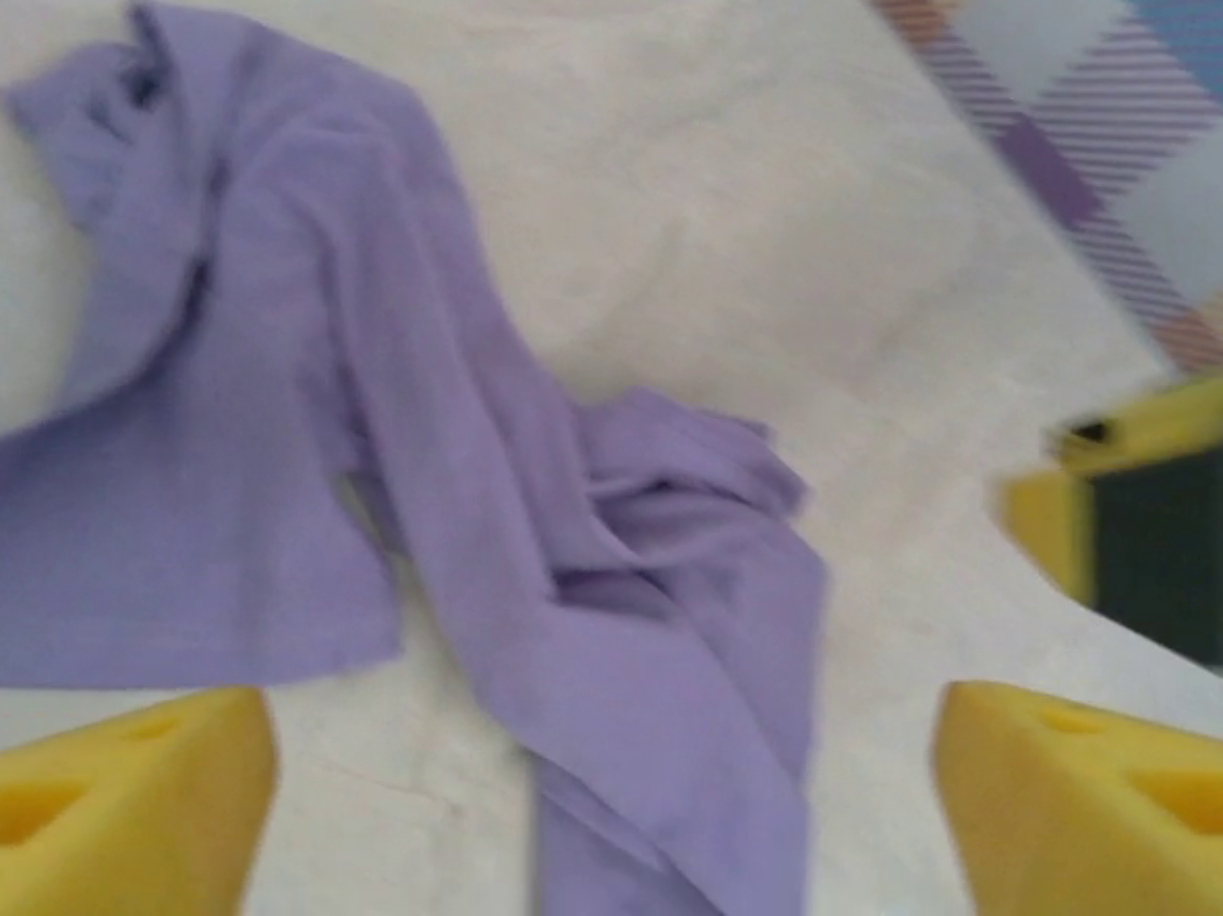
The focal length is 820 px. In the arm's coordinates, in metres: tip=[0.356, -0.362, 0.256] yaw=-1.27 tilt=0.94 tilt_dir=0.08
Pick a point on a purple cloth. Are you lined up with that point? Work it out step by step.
Purple cloth: at (297, 326)
Where the gripper would land if it went straight down: (415, 786)
Error right in the picture ≈ -0.063 m
Error up in the picture ≈ 0.164 m
Picture right, in the arm's axes = (cos(yaw), sin(yaw)) = (cos(-1.27), sin(-1.27)) = (0.296, -0.955)
Picture up, in the arm's axes = (-sin(yaw), cos(yaw)) = (0.955, 0.296)
Move = error right × picture right + error up × picture up = -0.063 × (0.296, -0.955) + 0.164 × (0.955, 0.296) = (0.138, 0.109) m
Target = tip + move = (0.356, -0.362) + (0.138, 0.109) = (0.494, -0.253) m
Distance to move = √(0.138² + 0.109²) = 0.176 m
Lined up (within 0.02 m)? 0.176 ≥ 0.02, so no
